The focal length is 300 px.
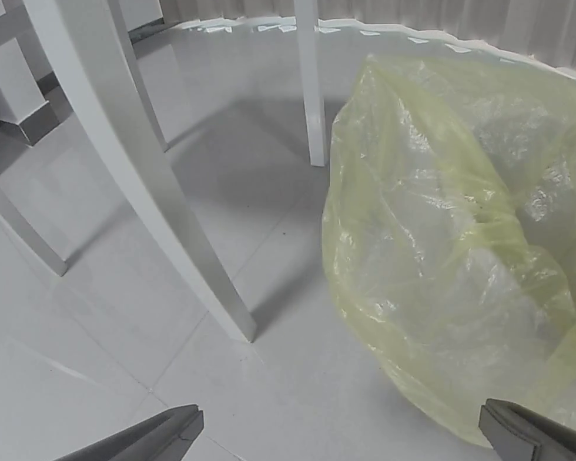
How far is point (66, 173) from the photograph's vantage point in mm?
704

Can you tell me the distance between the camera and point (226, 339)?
1.159 feet

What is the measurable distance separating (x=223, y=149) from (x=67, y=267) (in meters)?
0.377

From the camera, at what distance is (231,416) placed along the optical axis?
291 millimetres

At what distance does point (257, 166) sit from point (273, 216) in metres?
0.142

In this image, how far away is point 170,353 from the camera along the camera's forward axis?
351mm

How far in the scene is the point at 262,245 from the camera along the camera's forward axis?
0.444 m

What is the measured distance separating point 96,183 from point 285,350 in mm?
584

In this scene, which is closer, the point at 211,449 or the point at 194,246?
the point at 194,246

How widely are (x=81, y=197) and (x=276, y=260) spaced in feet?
1.616

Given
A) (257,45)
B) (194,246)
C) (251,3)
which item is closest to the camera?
(194,246)

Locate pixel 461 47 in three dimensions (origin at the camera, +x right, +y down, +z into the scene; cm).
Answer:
(68.9, -78.2, 103.7)

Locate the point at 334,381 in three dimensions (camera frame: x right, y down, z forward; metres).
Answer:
(0.047, 0.162, 0.300)

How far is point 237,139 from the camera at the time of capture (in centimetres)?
65.7

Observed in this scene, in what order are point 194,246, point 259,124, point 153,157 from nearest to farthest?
point 153,157 < point 194,246 < point 259,124

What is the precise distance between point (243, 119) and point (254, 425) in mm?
646

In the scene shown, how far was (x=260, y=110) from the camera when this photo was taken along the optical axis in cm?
74.0

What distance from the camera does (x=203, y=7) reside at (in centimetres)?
161.0

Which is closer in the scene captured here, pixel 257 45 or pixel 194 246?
pixel 194 246

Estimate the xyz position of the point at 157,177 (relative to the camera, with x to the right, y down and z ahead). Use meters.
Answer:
(-0.081, -0.033, 0.183)

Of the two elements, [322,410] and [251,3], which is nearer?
[322,410]

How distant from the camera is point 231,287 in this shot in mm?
290

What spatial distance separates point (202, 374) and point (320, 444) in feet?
0.507
